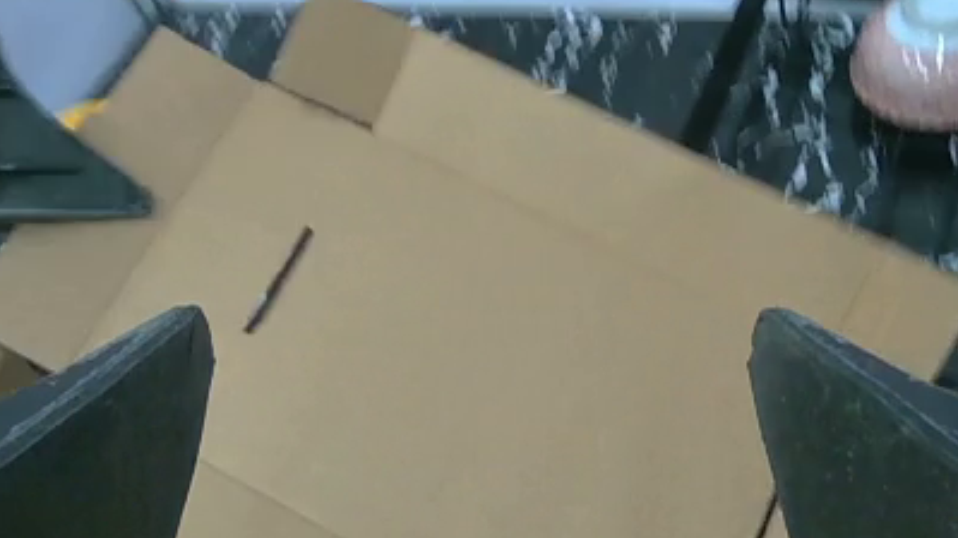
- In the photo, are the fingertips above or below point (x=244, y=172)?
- In the photo, the fingertips are below point (x=244, y=172).
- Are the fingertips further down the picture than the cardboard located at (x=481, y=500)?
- No.
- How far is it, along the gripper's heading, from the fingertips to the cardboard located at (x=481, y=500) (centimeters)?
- 9.0 centimeters from the fingertips.
